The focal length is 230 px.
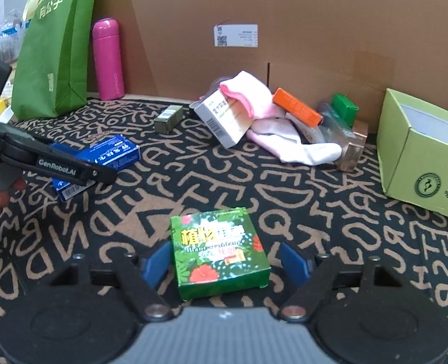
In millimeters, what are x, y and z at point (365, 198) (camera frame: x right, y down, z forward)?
(147, 16, 211)

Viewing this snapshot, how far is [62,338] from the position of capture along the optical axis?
0.038 metres

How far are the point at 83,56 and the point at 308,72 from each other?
18.49 inches

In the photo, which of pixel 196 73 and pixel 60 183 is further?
pixel 196 73

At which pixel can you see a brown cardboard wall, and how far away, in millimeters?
(319, 29), 262 millimeters

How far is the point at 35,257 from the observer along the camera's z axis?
0.482ft

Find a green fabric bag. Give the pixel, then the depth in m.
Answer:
(54, 52), 0.332 m

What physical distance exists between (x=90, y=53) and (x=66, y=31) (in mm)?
128

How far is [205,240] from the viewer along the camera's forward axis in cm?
12.8

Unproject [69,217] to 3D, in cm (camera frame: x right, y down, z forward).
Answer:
(-14.8, 3.3, 18.8)

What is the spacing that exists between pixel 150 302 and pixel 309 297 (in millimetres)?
49

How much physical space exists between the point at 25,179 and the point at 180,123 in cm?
24.6

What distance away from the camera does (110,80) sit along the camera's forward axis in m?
0.439

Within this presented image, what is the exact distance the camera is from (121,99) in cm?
46.5

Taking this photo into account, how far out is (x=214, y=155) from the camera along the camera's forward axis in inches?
10.70

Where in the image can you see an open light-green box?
(428, 158)

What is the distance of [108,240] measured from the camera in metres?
0.170

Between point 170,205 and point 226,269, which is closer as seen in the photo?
point 226,269

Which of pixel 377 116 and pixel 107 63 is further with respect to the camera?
pixel 107 63

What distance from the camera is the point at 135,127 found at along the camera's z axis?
13.29 inches
